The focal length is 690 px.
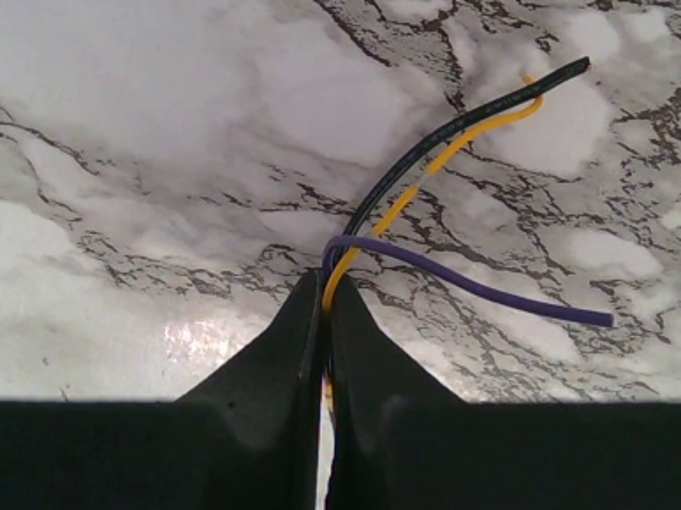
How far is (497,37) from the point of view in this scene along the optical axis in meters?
0.129

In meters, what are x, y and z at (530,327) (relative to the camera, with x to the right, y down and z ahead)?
(0.042, 0.016, 0.154)

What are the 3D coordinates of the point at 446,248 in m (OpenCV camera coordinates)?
(0.022, -0.001, 0.147)

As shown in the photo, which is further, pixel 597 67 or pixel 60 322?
pixel 60 322

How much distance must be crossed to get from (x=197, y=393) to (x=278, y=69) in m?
0.072

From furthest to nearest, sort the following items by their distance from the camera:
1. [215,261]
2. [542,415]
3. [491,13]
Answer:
[215,261], [491,13], [542,415]

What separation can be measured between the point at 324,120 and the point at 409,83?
0.060 ft

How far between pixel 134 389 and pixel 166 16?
0.288 feet

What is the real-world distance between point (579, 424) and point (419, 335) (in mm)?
122

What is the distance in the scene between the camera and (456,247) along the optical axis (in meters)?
0.147

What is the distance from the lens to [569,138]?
0.136 metres

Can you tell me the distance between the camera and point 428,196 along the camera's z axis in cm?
14.3

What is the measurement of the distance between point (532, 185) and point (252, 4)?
0.218ft

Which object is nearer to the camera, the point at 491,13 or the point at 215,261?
the point at 491,13

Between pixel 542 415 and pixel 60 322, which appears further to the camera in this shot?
pixel 60 322

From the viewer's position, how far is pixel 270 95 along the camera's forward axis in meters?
0.136

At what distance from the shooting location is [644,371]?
0.156 meters

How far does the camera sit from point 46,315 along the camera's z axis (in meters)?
0.161

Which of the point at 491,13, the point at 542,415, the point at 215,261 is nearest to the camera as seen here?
the point at 542,415

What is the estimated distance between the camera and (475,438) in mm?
34

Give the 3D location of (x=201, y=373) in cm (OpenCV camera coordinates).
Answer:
(-3.3, 2.8, 16.4)

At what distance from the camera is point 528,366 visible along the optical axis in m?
0.158
